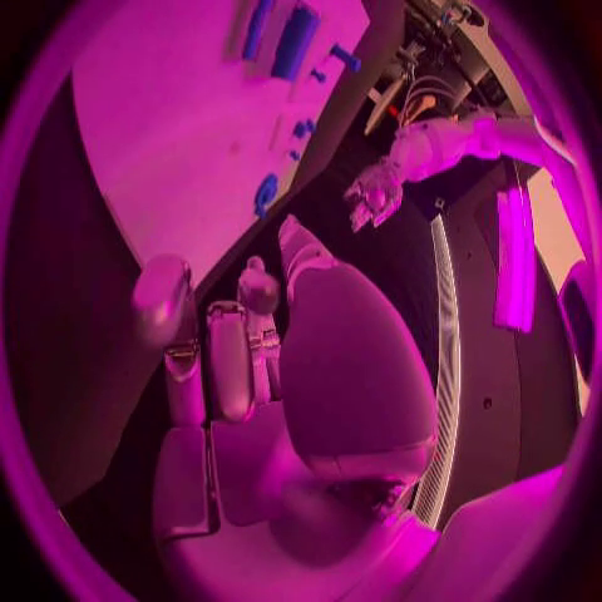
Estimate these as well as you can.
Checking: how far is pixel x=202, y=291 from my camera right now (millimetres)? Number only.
331

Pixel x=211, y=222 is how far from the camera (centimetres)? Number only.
20.9

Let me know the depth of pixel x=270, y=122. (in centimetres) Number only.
17.1

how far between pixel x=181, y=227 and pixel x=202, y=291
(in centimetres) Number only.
19.6

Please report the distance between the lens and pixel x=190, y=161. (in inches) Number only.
4.4

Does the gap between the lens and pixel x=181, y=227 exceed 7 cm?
Yes

